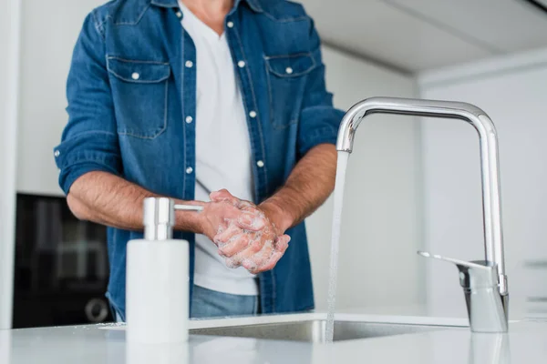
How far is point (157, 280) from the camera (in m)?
0.676
